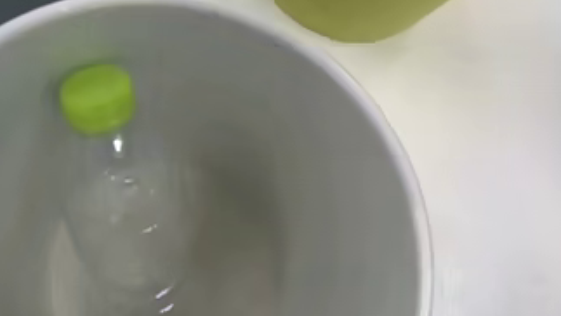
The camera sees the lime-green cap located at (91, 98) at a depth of 28.9 centimeters.
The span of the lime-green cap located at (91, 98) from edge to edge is 3.1 centimeters.
